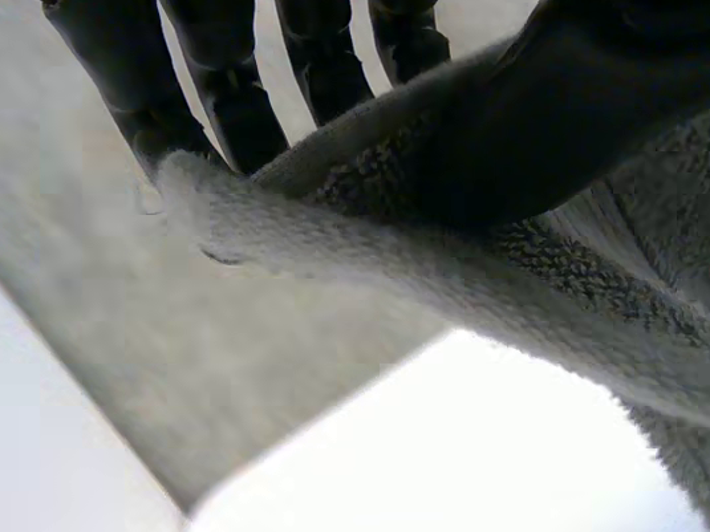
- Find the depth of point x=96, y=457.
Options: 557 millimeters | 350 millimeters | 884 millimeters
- 557 millimeters
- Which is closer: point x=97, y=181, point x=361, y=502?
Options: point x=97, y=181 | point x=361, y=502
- point x=361, y=502
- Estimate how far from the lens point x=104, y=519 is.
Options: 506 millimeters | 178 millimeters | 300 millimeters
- 506 millimeters
